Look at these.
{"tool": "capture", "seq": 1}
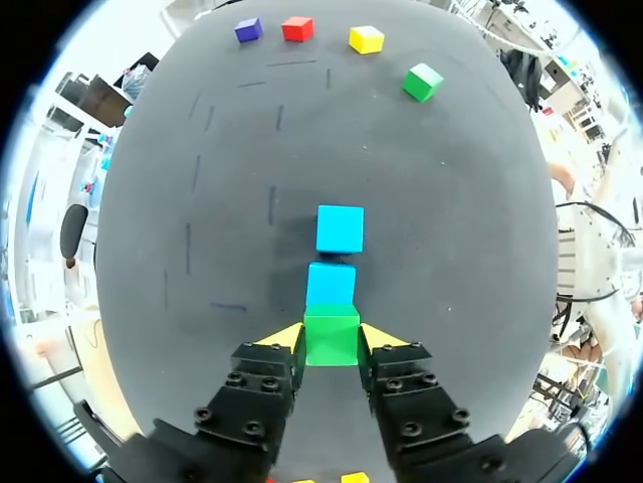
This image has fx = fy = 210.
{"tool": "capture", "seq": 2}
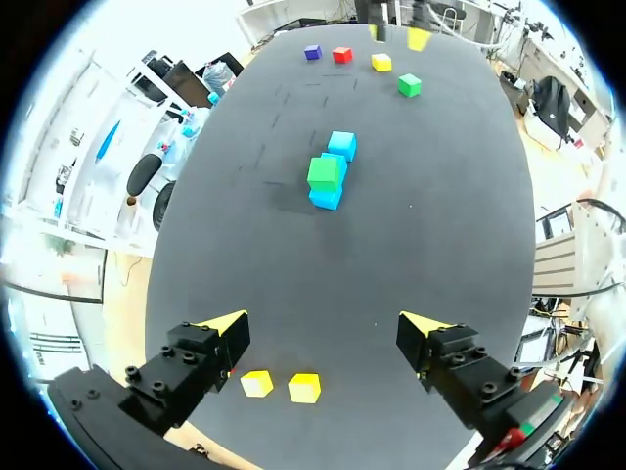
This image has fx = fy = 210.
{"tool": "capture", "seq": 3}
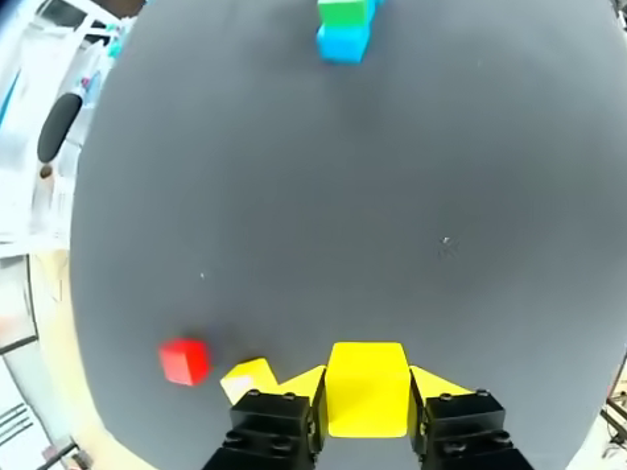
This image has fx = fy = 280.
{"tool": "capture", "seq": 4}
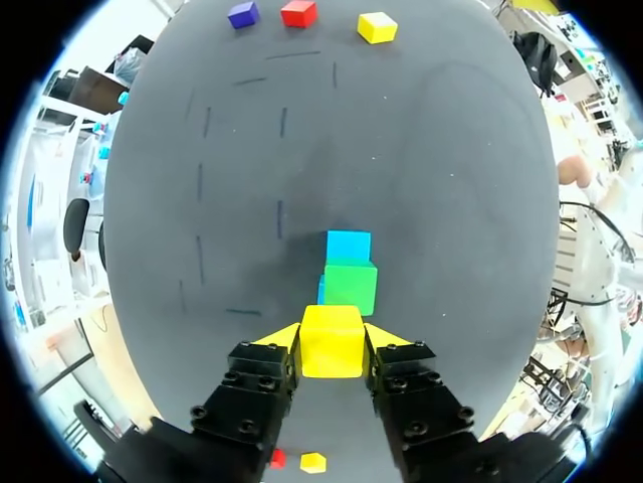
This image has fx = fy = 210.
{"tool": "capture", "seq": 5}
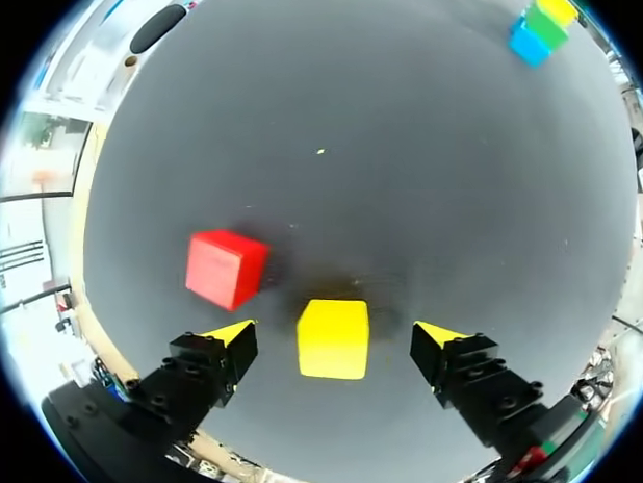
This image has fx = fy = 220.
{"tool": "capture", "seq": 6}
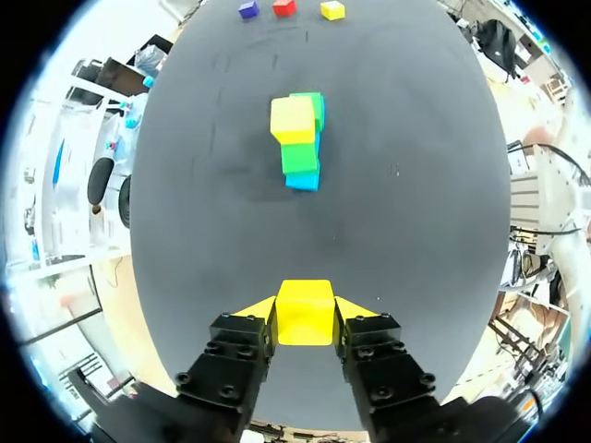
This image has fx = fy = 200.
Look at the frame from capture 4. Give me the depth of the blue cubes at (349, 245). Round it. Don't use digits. fifteen centimetres
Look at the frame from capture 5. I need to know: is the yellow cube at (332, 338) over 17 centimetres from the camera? no
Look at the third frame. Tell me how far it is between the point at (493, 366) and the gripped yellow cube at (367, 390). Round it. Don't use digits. fourteen centimetres
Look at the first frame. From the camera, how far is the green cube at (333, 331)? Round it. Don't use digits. ten centimetres
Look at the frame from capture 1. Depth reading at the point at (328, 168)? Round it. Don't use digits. seventeen centimetres
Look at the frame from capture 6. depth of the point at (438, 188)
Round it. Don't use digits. nineteen centimetres
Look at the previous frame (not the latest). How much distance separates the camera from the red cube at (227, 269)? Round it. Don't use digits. nine centimetres
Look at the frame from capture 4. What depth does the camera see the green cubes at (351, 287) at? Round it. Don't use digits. twelve centimetres
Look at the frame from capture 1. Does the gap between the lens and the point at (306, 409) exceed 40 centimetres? no
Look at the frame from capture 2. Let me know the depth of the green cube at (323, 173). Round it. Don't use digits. twenty-one centimetres
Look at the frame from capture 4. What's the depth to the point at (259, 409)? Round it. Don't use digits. five centimetres
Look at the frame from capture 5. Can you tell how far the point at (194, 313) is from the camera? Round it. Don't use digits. thirteen centimetres
